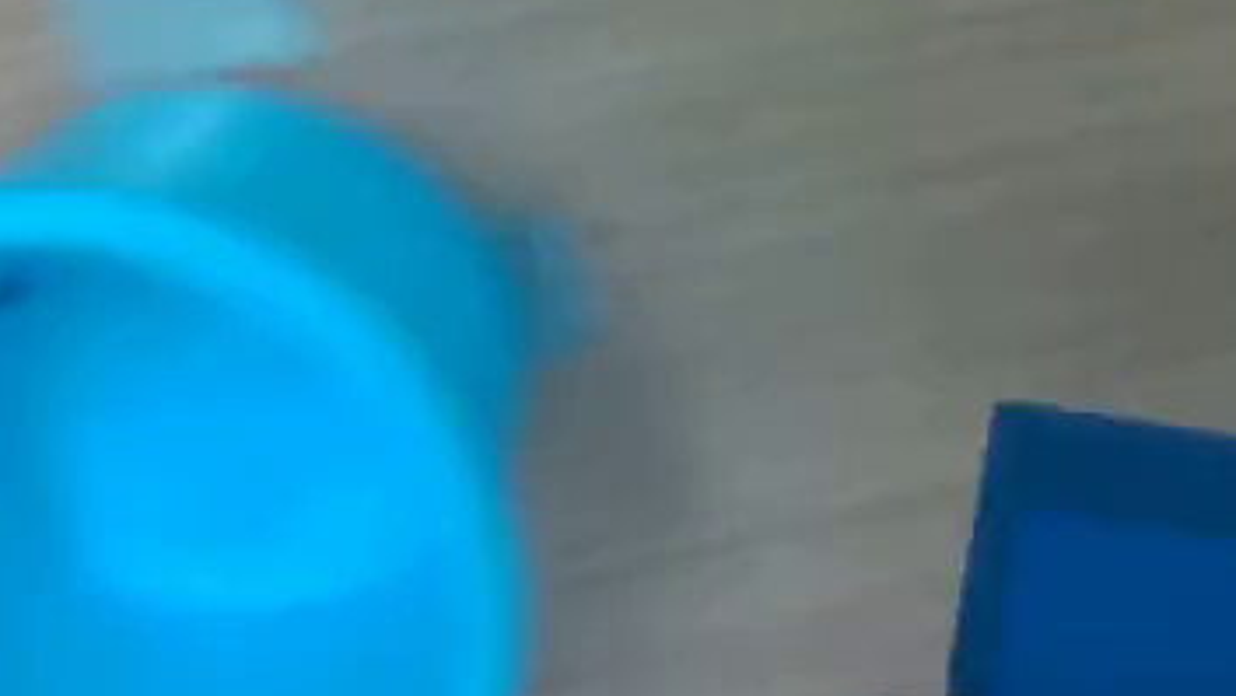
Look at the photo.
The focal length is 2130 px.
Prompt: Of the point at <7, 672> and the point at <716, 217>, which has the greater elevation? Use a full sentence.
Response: Of the point at <7, 672> and the point at <716, 217>, the point at <7, 672> is higher.

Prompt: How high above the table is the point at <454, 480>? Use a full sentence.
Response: The point at <454, 480> is 72 millimetres above the table.

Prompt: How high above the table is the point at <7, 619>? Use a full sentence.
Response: The point at <7, 619> is 24 millimetres above the table.

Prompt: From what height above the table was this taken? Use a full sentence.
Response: The lens's height over the table is 288 millimetres.

